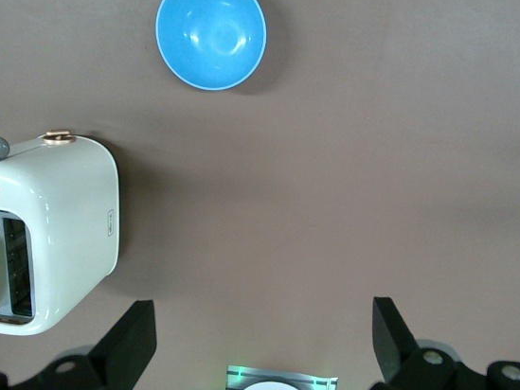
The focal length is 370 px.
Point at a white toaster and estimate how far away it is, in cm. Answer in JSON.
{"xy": [51, 191], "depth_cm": 41.7}
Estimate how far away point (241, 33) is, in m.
0.480
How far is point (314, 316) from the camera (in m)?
0.606
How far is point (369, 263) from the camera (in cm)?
57.3
